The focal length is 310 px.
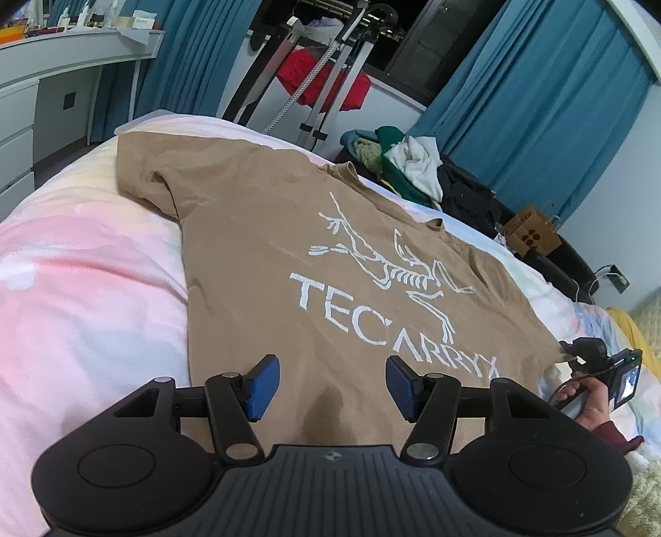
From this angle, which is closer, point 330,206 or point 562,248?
point 330,206

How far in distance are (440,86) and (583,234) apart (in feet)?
4.58

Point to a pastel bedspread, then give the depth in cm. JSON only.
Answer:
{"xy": [83, 289], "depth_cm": 18.8}

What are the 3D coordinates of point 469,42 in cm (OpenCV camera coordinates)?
(83.0, -150.0, 128.9)

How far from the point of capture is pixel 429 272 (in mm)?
473

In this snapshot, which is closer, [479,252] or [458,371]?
[458,371]

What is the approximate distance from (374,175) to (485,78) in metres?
0.91

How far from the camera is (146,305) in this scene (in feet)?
0.71

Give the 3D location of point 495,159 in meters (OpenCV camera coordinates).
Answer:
(0.999, -0.806, 1.597)

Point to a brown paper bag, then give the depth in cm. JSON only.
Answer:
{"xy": [532, 234], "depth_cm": 163.3}

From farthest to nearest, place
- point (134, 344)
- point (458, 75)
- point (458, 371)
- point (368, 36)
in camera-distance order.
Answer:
point (458, 75) → point (368, 36) → point (458, 371) → point (134, 344)

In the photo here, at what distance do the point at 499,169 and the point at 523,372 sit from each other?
67.35 inches

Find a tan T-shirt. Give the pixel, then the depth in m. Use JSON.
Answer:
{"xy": [265, 248], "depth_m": 0.321}

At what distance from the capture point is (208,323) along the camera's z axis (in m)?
0.22

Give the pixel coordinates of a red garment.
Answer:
(352, 95)

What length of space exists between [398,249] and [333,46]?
92.9 cm

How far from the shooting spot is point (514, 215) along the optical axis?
1774 mm

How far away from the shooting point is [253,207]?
36.1 centimetres

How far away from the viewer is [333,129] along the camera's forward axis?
155.1 cm

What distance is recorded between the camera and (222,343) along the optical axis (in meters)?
0.21

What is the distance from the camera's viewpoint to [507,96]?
4.305 ft
